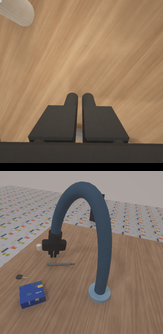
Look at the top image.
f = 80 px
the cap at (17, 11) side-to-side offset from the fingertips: left by 5.8 centimeters
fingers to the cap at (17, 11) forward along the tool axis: 1.0 centimeters
